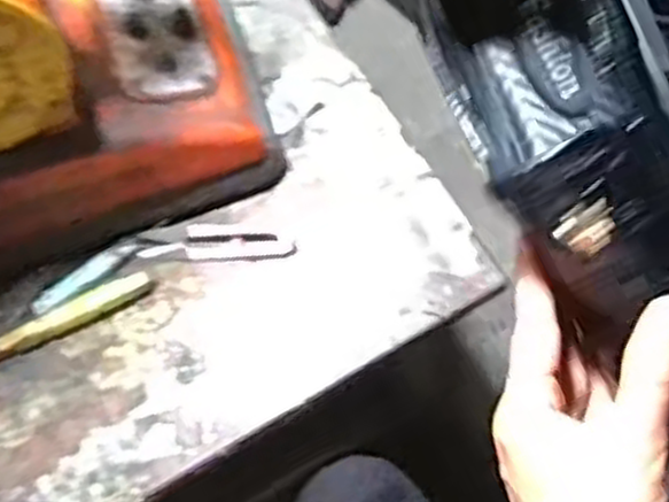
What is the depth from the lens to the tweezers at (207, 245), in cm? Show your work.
Edges: (138, 243), (296, 243)
Actual size parallel to the image plane: about 10.4 cm
Apparent size = 296 - 138 = 158 px
Focal length: about 880 px
Depth = focal length * actual size / apparent size = 880 * 10.4 / 158 = 57.9 cm
